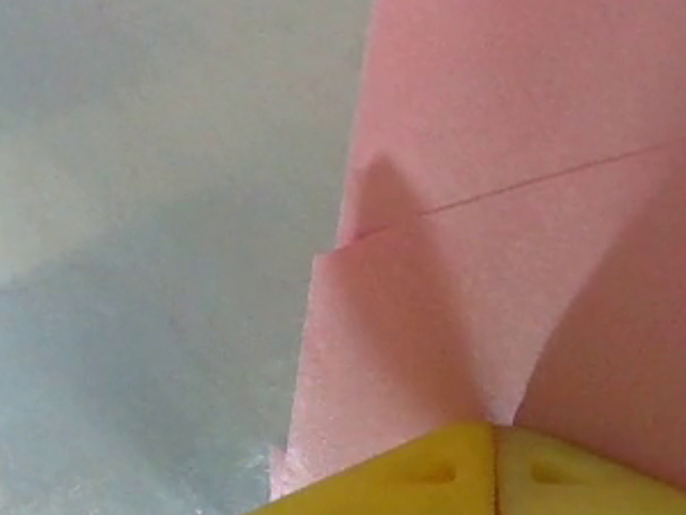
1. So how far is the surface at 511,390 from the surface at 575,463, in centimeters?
1.0
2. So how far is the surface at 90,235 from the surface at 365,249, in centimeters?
6.8
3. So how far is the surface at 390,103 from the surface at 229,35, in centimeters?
2.5
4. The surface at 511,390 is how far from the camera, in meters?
0.088
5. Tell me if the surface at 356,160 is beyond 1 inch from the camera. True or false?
true
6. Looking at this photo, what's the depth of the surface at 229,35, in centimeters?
9.7
